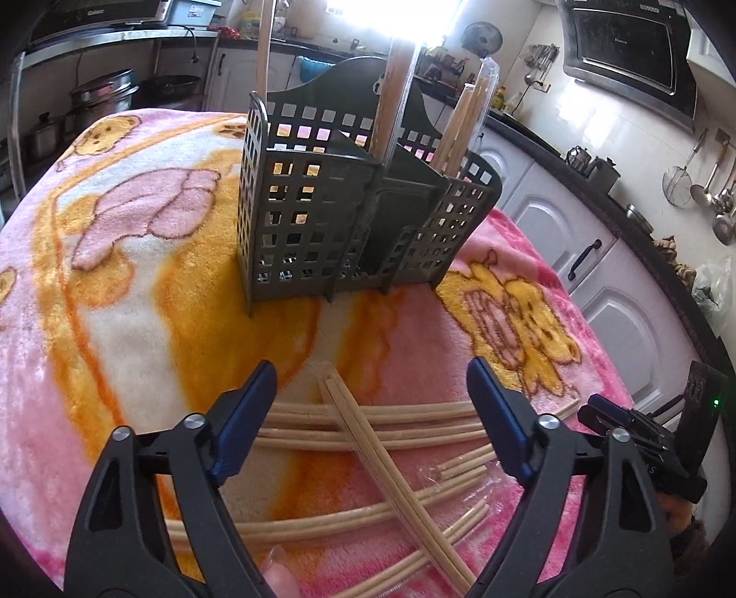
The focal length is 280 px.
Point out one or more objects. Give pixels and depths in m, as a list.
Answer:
- slotted green holder (321, 221): 0.148 m
- blanket-covered tabletop (137, 299): 0.142 m

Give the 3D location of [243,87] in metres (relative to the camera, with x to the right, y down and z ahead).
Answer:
(-0.627, -1.042, 1.053)

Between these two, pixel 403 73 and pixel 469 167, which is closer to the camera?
pixel 403 73

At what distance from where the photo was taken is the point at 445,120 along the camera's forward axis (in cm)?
124.2

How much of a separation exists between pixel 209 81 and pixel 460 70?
1.563 metres

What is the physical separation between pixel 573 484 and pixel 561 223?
65.1cm

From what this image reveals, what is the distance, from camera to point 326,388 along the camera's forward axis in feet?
0.480

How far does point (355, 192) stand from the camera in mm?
142

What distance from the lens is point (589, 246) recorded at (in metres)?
0.491

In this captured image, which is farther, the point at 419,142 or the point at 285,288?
the point at 419,142

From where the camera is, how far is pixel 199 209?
0.716 ft

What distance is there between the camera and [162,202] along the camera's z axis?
207 millimetres

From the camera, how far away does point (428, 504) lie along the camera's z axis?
123 mm

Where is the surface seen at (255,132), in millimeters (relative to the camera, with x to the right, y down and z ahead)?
(-57, -82, 119)

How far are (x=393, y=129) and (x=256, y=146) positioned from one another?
6.5cm

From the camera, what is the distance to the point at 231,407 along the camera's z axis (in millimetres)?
77

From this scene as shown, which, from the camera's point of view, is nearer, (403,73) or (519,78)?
(403,73)

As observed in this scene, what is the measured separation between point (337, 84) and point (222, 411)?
19.1 cm
